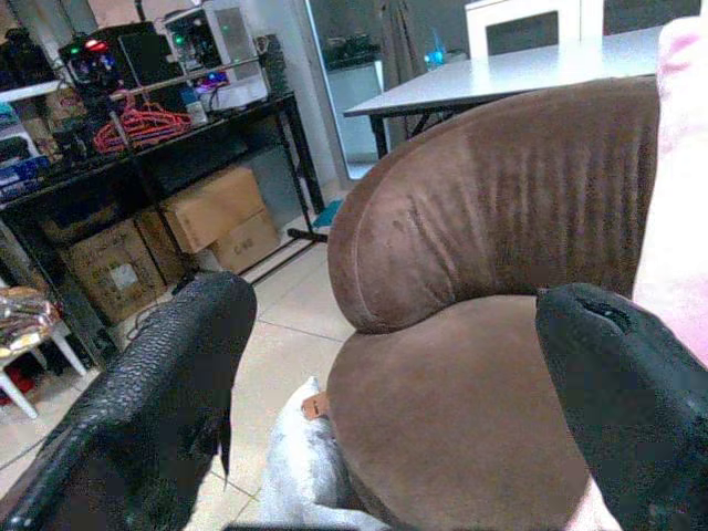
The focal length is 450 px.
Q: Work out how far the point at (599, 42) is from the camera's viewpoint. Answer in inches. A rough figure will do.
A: 51
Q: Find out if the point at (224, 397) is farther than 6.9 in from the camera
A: no
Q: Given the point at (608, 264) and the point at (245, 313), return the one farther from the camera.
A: point at (608, 264)
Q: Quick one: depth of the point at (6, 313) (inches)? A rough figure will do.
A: 59
